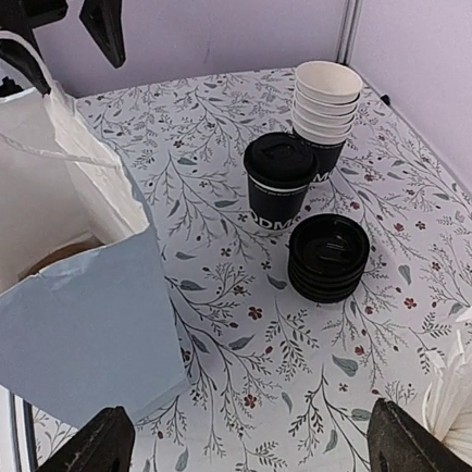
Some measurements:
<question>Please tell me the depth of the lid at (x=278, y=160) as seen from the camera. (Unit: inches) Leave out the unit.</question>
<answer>16.1</answer>
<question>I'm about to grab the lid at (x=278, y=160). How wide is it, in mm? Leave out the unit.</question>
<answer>85</answer>
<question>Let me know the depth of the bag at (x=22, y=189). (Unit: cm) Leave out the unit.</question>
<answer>29.8</answer>
